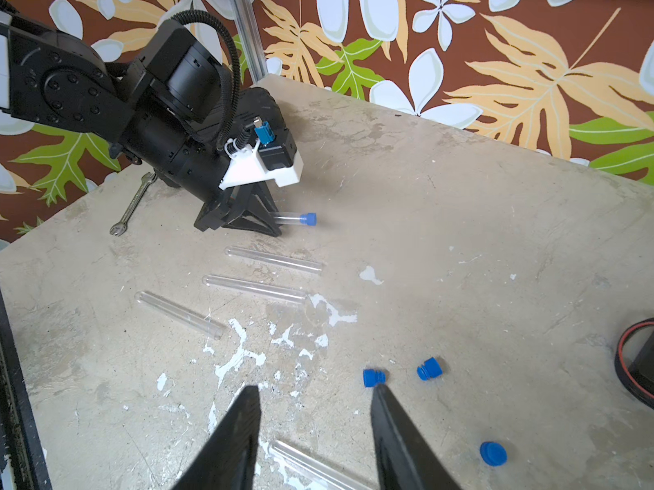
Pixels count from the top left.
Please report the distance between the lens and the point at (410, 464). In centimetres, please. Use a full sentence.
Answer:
The distance between the camera and the point at (410, 464) comes out to 6.3 centimeters.
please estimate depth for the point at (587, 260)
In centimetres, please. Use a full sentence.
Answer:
In this image, the depth of the point at (587, 260) is roughly 33.3 centimeters.
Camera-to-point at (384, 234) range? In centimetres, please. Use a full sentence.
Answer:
In camera coordinates, the point at (384, 234) has a depth of 38.9 centimeters.
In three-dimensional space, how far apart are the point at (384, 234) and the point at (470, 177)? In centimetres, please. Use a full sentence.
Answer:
The vector from the point at (384, 234) to the point at (470, 177) has a length of 16.6 centimeters.
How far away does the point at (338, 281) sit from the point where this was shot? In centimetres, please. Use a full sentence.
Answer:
From the lens, the point at (338, 281) is about 35.7 centimeters away.
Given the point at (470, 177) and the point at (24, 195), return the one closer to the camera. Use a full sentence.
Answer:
Comparing the point at (470, 177) with the point at (24, 195), the nearer to the camera is the point at (470, 177).
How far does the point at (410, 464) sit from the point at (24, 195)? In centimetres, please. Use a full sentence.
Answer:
distance from the point at (24, 195) to the point at (410, 464) is roughly 77.0 centimeters
